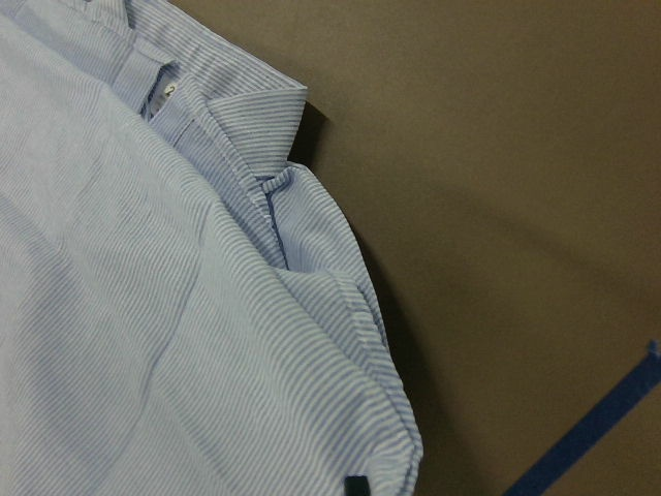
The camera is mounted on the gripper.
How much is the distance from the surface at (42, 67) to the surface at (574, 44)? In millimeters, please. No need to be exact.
304 mm.
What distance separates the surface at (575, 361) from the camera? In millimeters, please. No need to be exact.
202 mm.
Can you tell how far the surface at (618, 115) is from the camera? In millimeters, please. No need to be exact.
207 mm.
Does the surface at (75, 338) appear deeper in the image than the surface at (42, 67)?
No.
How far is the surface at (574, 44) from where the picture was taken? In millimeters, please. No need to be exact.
217 mm.
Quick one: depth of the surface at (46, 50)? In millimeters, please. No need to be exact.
299 mm.
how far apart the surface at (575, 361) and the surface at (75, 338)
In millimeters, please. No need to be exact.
247 mm.
